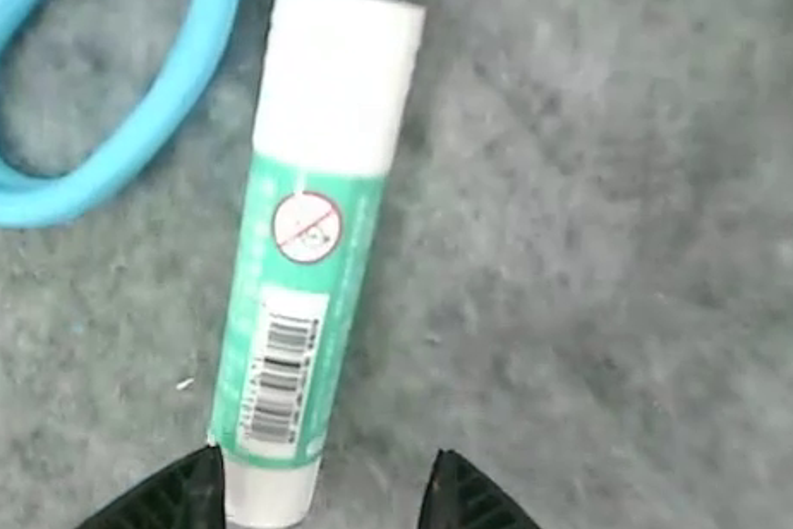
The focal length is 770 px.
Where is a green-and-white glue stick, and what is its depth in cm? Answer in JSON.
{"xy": [311, 232], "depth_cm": 11.0}
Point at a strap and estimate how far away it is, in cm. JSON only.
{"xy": [54, 201], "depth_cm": 12.1}
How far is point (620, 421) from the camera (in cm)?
14.1
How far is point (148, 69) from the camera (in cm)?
11.9
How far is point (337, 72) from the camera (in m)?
0.10
